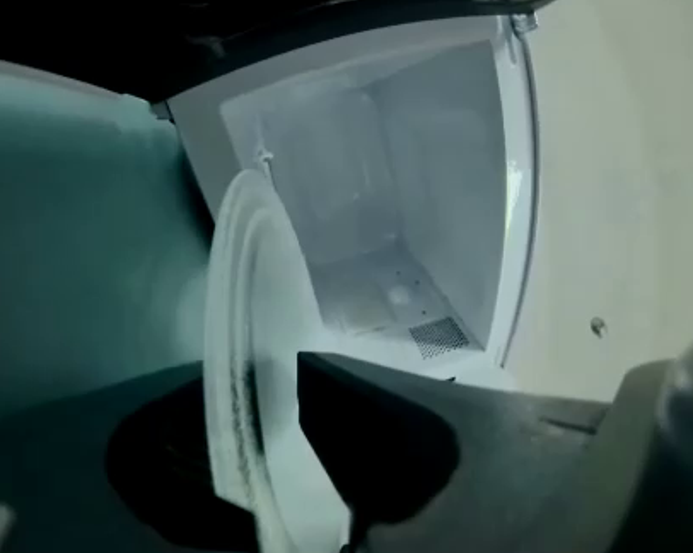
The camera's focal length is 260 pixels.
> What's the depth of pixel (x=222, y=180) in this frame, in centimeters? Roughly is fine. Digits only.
14
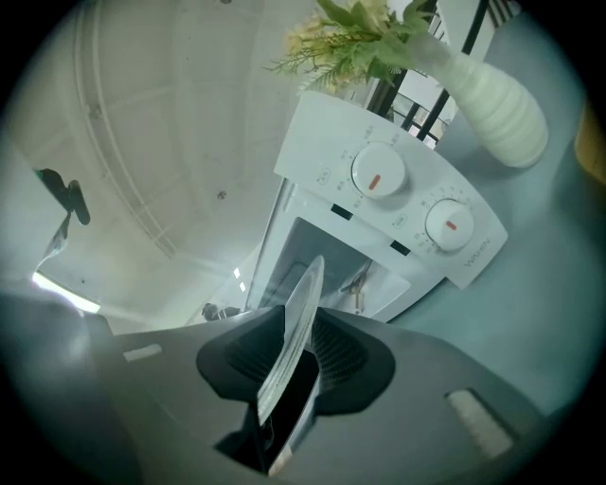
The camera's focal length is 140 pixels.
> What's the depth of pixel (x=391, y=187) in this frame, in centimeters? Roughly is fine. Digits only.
8
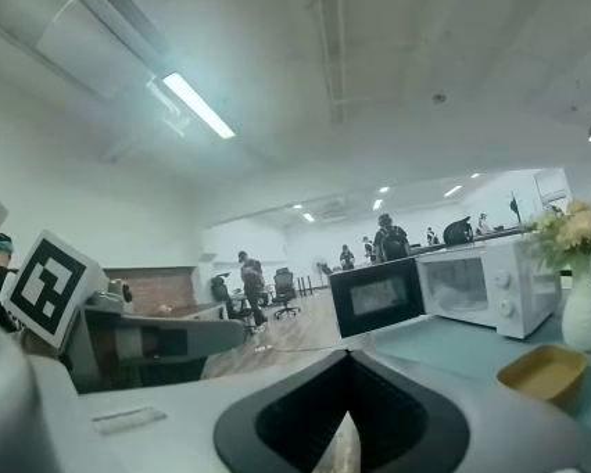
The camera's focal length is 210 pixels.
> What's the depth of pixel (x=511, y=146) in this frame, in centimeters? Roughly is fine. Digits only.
213
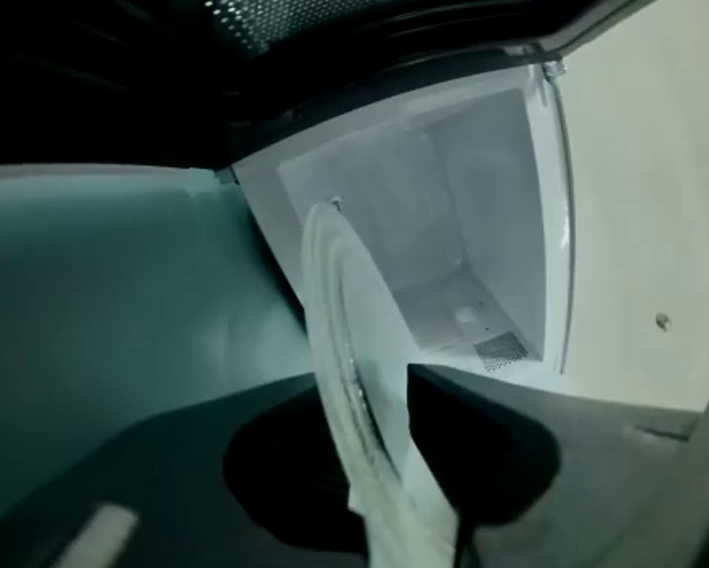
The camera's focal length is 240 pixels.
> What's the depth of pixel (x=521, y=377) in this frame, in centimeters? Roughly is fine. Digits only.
24
